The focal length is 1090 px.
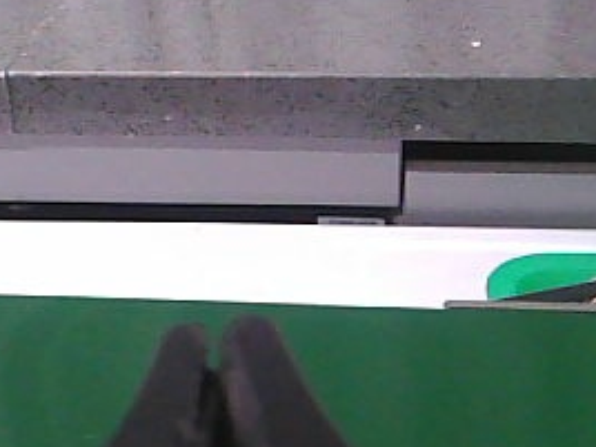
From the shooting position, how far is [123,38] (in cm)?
64.8

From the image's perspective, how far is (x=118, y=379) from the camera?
1.311ft

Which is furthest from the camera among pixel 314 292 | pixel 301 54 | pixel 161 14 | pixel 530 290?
pixel 161 14

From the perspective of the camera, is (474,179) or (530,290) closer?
(530,290)

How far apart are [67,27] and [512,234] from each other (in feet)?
0.964

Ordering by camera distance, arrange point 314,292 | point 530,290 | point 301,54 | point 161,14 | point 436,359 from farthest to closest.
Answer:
1. point 161,14
2. point 301,54
3. point 314,292
4. point 530,290
5. point 436,359

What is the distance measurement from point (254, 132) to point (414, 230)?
108 millimetres

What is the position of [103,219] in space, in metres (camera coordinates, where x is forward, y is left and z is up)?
(0.653, 0.117, 0.002)

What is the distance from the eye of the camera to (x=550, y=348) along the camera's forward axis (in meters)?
0.417

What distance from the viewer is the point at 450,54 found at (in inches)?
24.27

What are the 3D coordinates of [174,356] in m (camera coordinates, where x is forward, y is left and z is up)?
(0.103, 0.012, -0.012)

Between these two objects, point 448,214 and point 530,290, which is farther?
point 448,214

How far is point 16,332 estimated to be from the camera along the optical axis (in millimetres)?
422

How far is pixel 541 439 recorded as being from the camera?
375mm

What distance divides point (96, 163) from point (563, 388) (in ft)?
1.067

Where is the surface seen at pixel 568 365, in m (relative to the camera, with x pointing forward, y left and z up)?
(0.408, -0.096, -0.050)

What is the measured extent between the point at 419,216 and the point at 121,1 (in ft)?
0.796

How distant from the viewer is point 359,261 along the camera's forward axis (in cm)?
60.4

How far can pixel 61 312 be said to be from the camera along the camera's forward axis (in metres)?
0.434

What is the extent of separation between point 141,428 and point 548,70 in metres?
0.534

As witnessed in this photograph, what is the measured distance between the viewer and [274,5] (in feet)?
2.300

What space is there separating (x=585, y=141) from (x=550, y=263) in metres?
0.097
